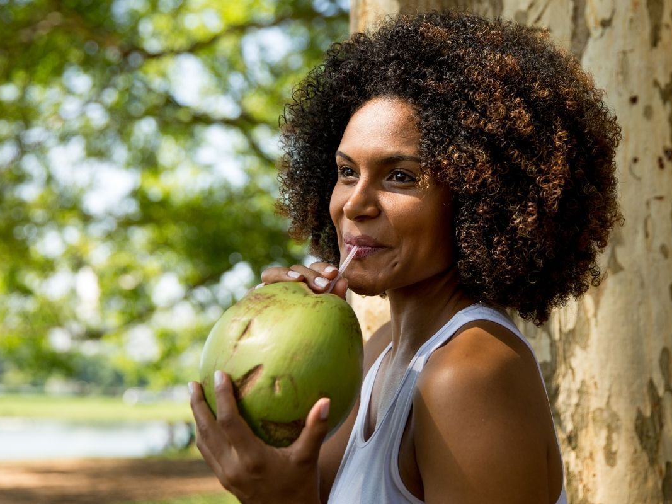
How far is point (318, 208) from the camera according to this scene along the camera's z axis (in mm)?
2666

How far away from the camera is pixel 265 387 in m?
1.65

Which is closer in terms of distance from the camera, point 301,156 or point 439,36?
point 439,36

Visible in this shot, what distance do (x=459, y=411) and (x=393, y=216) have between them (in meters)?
0.51

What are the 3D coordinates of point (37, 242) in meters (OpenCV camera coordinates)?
(-4.68, -0.14, 12.87)

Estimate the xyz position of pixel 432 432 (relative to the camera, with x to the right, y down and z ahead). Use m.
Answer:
(0.20, 0.37, 1.71)

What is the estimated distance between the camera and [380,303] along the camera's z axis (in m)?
3.44

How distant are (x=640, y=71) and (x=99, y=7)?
33.8 ft

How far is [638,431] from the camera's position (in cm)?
322

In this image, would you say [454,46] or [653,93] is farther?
[653,93]

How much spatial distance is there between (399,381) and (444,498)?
43 cm

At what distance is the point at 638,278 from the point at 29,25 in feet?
35.5

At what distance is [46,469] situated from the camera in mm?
17994

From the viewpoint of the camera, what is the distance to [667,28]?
136 inches

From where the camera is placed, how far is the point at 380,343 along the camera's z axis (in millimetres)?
2510

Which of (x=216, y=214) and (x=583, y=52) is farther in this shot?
(x=216, y=214)

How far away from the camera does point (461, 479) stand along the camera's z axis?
1641 millimetres

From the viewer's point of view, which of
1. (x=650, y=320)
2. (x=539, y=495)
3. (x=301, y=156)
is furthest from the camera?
(x=650, y=320)

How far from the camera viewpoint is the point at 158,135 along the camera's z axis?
13.4 m

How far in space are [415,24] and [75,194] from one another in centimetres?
1122

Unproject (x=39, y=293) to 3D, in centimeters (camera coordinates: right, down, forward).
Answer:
(-474, 66, 1314)

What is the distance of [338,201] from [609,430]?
5.88 ft

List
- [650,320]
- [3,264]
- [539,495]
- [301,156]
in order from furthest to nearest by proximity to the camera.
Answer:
[3,264]
[650,320]
[301,156]
[539,495]
